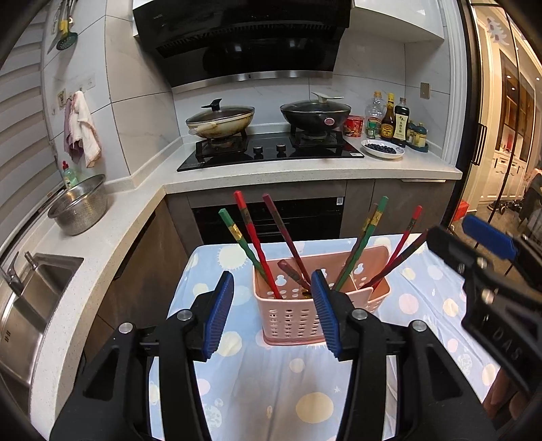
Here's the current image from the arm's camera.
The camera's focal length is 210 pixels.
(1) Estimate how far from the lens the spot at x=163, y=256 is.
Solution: about 27 inches
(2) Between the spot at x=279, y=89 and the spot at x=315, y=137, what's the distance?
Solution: about 16 inches
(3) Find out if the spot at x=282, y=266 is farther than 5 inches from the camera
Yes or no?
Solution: yes
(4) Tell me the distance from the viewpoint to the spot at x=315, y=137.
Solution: about 35 inches
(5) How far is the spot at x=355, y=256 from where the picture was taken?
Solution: about 10 inches
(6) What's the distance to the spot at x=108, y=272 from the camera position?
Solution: about 15 inches
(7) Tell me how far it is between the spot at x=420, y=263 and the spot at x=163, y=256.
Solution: about 32 inches
